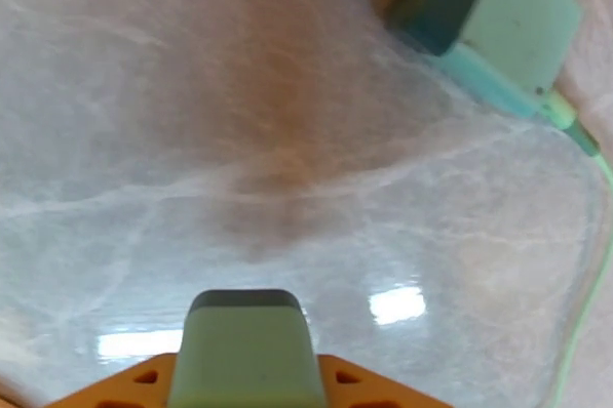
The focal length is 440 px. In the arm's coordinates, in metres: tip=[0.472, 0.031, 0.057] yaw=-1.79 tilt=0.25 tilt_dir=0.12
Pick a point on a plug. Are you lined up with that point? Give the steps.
Plug: at (480, 5)
Where the gripper would land: (266, 263)
Gap right in the picture ~ 0.050 m
Gap up in the picture ~ 0.078 m
Picture right, in the arm's axes = (cos(yaw), sin(yaw)) = (cos(-1.79), sin(-1.79)) = (-0.217, -0.976)
Picture up, in the arm's axes = (-sin(yaw), cos(yaw)) = (0.976, -0.217)
Move = gap right * picture right + gap up * picture up = 0.050 * (-0.217, -0.976) + 0.078 * (0.976, -0.217) = (0.065, -0.066) m
New position = tip + move = (0.472, 0.031) + (0.065, -0.066) = (0.537, -0.035) m
Length of the move = sqrt(0.065**2 + (-0.066)**2) = 0.093 m
Lined up (within 0.02 m)? 0.093 >= 0.02, so no
